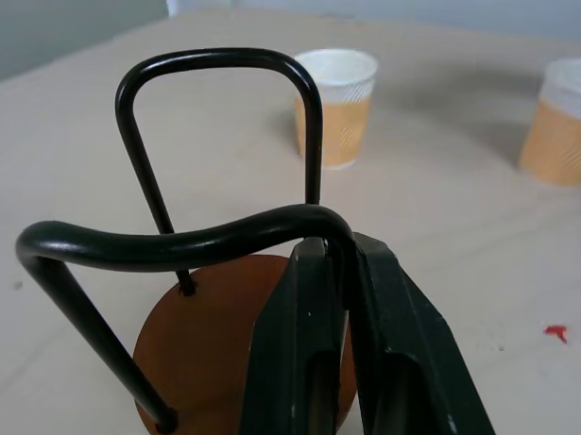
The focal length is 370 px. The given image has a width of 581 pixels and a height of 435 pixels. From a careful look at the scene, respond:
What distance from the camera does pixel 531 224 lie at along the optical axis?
278 mm

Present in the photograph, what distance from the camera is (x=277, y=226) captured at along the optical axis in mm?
63

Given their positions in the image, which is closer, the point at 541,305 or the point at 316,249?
the point at 316,249

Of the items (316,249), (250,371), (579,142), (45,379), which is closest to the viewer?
(250,371)

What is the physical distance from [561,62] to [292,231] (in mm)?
342

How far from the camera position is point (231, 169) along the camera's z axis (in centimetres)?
34.2

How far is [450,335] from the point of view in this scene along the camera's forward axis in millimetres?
63

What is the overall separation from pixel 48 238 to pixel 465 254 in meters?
0.253

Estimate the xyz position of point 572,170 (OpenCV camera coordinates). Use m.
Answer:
(0.225, -0.038, 0.290)

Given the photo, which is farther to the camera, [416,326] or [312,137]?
[312,137]

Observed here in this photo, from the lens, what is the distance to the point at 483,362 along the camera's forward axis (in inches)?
8.01

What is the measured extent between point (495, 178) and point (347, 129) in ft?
0.448

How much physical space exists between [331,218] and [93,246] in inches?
1.61

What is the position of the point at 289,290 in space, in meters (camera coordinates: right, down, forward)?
(0.000, 0.014, 0.071)

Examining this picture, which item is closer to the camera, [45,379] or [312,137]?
[312,137]

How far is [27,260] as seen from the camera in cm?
7.0

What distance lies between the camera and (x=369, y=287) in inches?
2.75

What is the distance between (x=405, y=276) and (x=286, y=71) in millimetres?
63

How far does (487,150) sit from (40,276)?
0.371 m

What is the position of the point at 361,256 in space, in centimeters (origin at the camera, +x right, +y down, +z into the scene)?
(1.5, 0.8, 7.7)

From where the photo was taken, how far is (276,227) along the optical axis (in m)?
0.063

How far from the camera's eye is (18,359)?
0.219 meters

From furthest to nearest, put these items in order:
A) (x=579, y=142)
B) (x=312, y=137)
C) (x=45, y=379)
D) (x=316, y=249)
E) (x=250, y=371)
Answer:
1. (x=579, y=142)
2. (x=45, y=379)
3. (x=312, y=137)
4. (x=316, y=249)
5. (x=250, y=371)
